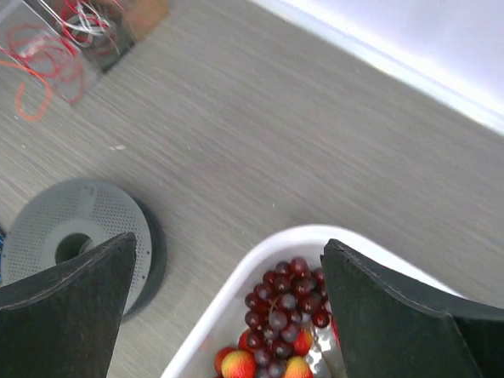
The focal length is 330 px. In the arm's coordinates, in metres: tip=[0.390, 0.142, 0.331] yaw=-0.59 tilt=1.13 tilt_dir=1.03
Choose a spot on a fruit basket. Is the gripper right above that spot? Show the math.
Fruit basket: pixel (189, 372)
Spot straight below the gripper: (245, 268)
Offset right in the picture ≈ -0.057 m
Offset up in the picture ≈ -0.101 m
Picture right, in the arm's axes = (cos(yaw), sin(yaw)) = (cos(-0.59), sin(-0.59)) = (0.831, -0.556)
Picture up, in the arm's axes = (-sin(yaw), cos(yaw)) = (0.556, 0.831)
Move = offset right × picture right + offset up × picture up = -0.057 × (0.831, -0.556) + (-0.101) × (0.556, 0.831) = (-0.104, -0.052) m
New position = tip + move = (0.390, 0.142) + (-0.104, -0.052) = (0.286, 0.090) m
Distance to move = √((-0.104)² + (-0.052)²) = 0.116 m
Lined up (within 0.02 m)? 0.116 ≥ 0.02, so no
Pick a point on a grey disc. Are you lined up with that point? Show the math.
Grey disc: pixel (77, 213)
Spot straight below the gripper: (245, 268)
Offset right in the picture ≈ -0.221 m
Offset up in the picture ≈ 0.073 m
Picture right, in the arm's axes = (cos(yaw), sin(yaw)) = (cos(-0.59), sin(-0.59)) = (0.831, -0.556)
Picture up, in the arm's axes = (-sin(yaw), cos(yaw)) = (0.556, 0.831)
Move = offset right × picture right + offset up × picture up = -0.221 × (0.831, -0.556) + 0.073 × (0.556, 0.831) = (-0.143, 0.184) m
New position = tip + move = (0.390, 0.142) + (-0.143, 0.184) = (0.247, 0.326) m
Distance to move = √((-0.143)² + 0.184²) = 0.233 m
Lined up (within 0.02 m)? 0.233 ≥ 0.02, so no
